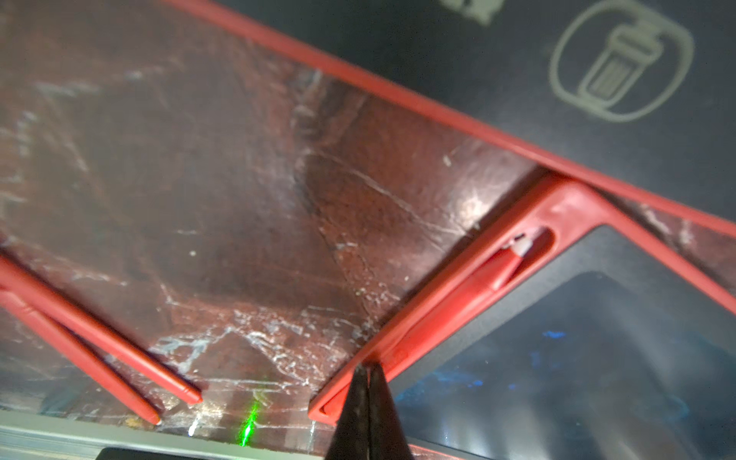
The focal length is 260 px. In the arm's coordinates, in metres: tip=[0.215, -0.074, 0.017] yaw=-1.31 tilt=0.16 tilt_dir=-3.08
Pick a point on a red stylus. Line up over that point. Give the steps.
Red stylus: pixel (502, 270)
Going straight down, the gripper lands at: (368, 359)
Error right in the picture ≈ 0.033 m
Error up in the picture ≈ 0.051 m
Picture right, in the arm's axes = (cos(yaw), sin(yaw)) = (cos(-1.31), sin(-1.31)) = (0.258, -0.966)
Picture up, in the arm's axes = (-sin(yaw), cos(yaw)) = (0.966, 0.258)
Move = error right × picture right + error up × picture up = 0.033 × (0.258, -0.966) + 0.051 × (0.966, 0.258) = (0.058, -0.019) m
Goal = tip + move = (0.215, -0.074) + (0.058, -0.019) = (0.273, -0.093) m
Distance to move = √(0.058² + (-0.019)²) = 0.061 m
Lined up before the move (within 0.02 m)? 0.061 ≥ 0.02, so no
